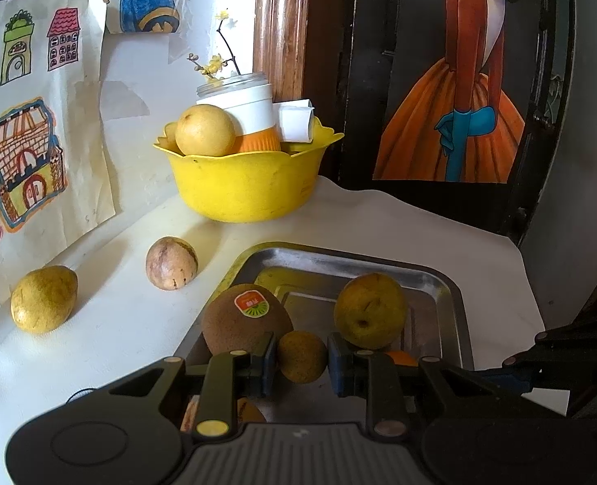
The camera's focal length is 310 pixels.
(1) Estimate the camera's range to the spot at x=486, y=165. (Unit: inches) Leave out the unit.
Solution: 32.0
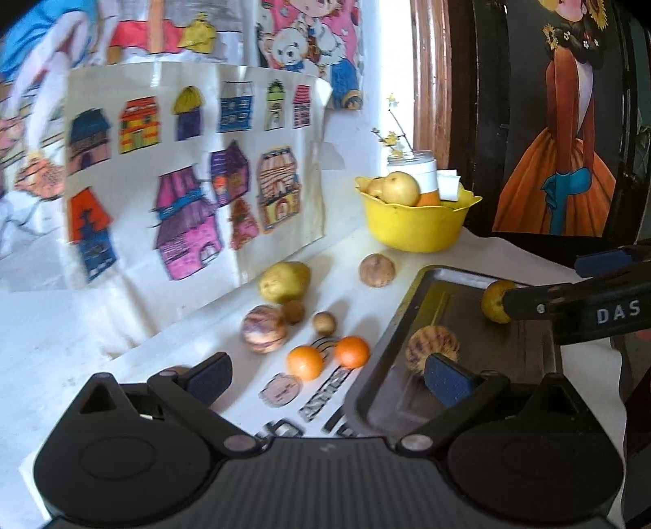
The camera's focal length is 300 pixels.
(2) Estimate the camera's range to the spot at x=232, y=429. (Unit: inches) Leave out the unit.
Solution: 2.5
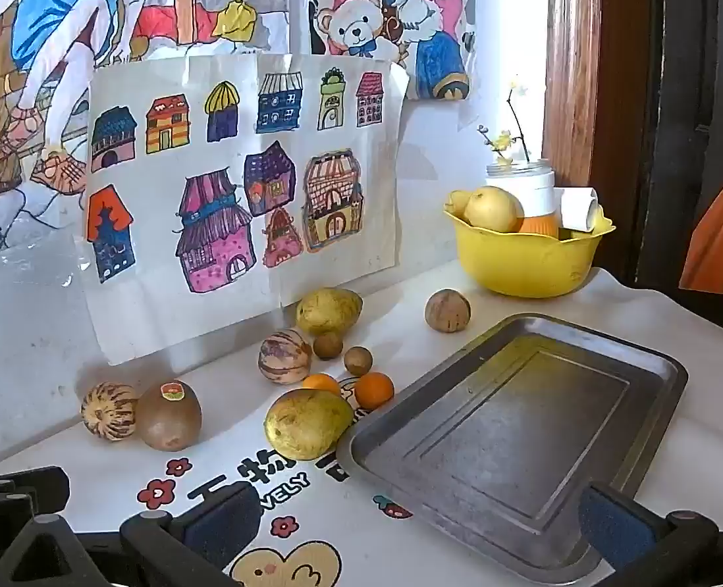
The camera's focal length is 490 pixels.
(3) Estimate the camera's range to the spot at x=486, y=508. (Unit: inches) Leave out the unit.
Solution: 11.9
